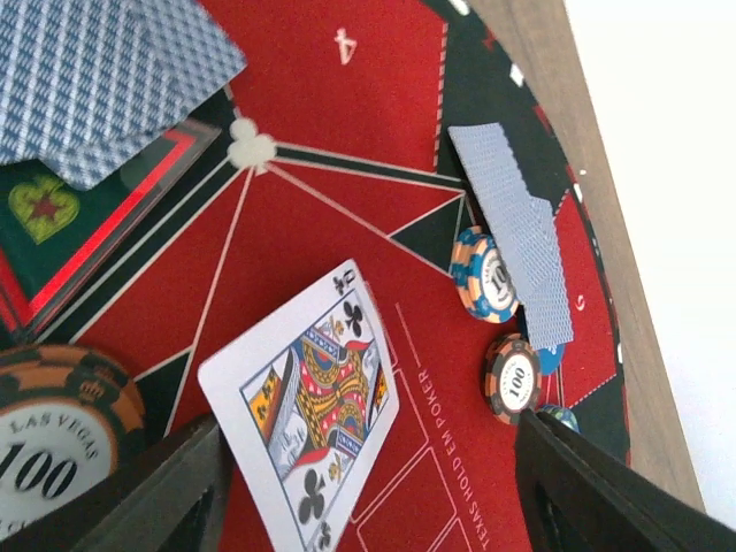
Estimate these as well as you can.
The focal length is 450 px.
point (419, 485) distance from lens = 177 mm.
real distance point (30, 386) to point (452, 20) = 225 mm.
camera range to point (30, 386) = 86 mm.
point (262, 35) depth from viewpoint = 144 mm.
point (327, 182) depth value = 157 mm.
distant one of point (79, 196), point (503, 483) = Point (503, 483).
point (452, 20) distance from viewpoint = 218 mm.
